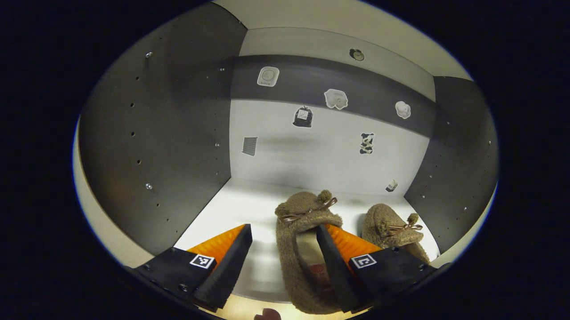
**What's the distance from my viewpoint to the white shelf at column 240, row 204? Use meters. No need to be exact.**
The camera is 0.24 m from the white shelf at column 240, row 204.

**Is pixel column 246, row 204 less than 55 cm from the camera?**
yes

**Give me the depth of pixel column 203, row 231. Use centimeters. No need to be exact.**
16 cm or so.

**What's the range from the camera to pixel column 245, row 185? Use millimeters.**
I'd estimate 304 mm.

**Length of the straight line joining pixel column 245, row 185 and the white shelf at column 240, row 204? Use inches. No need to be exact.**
Just about 3 in.

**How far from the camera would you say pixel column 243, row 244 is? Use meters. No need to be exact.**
The depth is 0.11 m.

